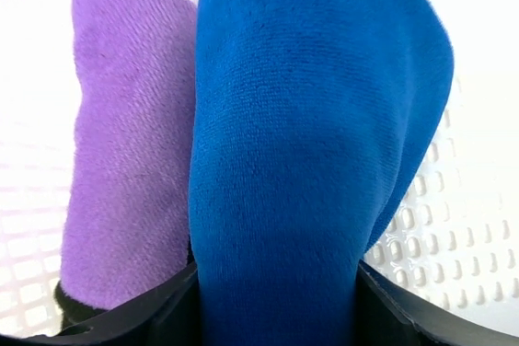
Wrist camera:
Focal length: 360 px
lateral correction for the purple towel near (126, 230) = Left
